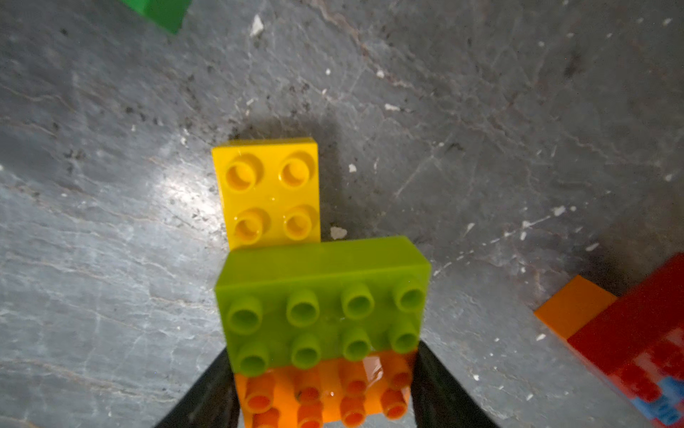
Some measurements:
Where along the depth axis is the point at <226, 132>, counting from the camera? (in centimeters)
8.1 centimeters

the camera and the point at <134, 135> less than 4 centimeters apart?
No

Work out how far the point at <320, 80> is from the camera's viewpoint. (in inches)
3.1 inches

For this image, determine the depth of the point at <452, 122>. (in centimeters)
9.0 centimeters

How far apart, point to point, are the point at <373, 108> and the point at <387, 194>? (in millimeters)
31 millimeters

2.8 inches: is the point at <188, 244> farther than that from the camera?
Yes

